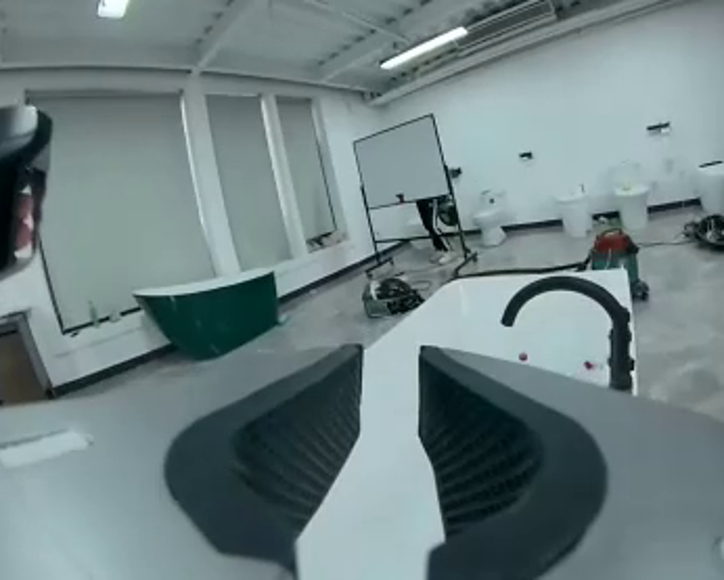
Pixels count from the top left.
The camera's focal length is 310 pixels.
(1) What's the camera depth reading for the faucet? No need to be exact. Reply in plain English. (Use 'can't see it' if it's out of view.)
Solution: The distance from the camera to the faucet is 0.4 m.
